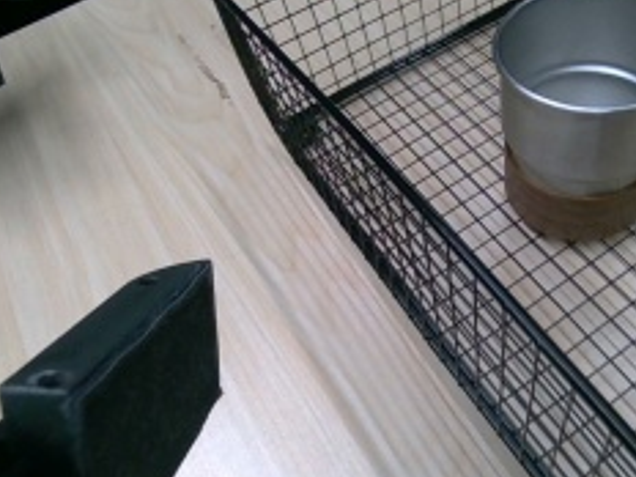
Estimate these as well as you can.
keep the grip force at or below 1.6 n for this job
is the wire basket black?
yes, the wire basket is black.

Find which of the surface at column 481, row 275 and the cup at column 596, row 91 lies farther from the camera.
cup at column 596, row 91

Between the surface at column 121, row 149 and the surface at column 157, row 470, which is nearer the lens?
surface at column 157, row 470

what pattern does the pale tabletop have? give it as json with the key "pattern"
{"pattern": "wood grain"}

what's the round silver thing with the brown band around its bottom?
a metal cup

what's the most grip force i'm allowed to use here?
you can use up to 1.6 n of grip force.

